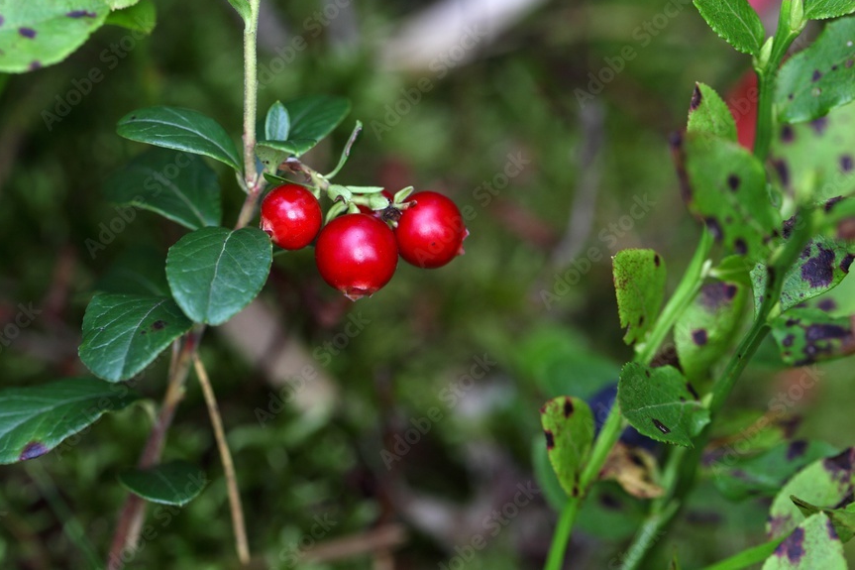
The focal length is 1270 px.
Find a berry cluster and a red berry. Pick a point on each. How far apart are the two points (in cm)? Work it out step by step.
Berry cluster: pixel (365, 235), depth ~ 11.2 cm
Red berry: pixel (357, 255), depth ~ 11.1 cm
Gap in the image plane ~ 0.2 cm
Depth gap = 11.2 - 11.1 = 0.1 cm
Straight-line distance = sqrt(gap in the image plane**2 + depth gap**2) = sqrt(0.2**2 + 0.1**2) = 0.2 cm
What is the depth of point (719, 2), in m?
0.12
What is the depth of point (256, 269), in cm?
10.9
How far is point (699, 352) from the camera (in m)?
0.13
